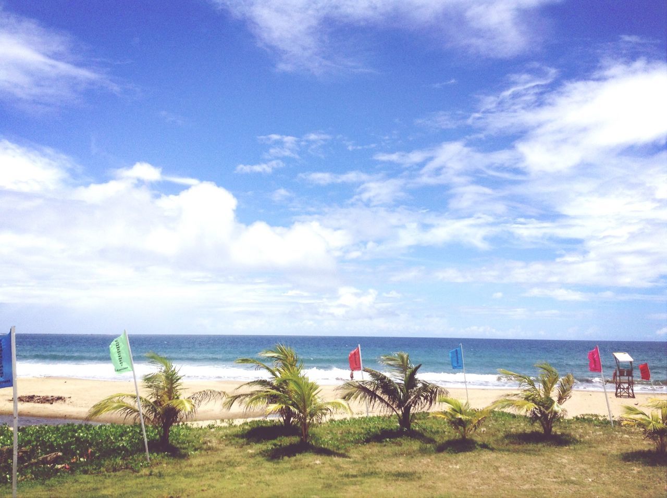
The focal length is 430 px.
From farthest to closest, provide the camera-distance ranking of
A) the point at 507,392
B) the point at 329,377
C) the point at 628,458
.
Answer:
the point at 329,377 > the point at 507,392 > the point at 628,458

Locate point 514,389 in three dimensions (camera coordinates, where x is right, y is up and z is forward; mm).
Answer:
(12729, -9937, 30094)

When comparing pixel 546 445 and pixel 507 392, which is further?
pixel 507 392

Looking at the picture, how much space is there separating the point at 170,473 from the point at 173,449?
1984 millimetres

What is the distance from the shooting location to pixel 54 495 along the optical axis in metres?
7.80

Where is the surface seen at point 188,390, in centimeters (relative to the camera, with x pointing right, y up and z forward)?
(-906, -887, 2675)

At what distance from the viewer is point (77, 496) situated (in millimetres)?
7727

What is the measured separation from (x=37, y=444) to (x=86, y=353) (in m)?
66.6

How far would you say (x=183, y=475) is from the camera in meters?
9.12

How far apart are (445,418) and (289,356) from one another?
5.00 m

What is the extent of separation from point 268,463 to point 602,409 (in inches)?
717

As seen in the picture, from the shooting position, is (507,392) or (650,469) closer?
(650,469)

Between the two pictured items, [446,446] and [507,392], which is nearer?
[446,446]

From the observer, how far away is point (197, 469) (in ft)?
31.2

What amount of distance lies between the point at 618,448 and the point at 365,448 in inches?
263

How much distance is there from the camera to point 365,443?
11992 mm

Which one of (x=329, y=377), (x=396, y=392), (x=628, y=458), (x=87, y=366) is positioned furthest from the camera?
(x=87, y=366)

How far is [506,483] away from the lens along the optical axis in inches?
340

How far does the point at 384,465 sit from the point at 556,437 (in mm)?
5772

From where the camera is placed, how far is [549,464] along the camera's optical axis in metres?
9.95

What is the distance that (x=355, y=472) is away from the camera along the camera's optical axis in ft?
30.8

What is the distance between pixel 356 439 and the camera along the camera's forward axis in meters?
12.2

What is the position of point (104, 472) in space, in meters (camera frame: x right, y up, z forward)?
(-4.98, -4.87, 9.29)
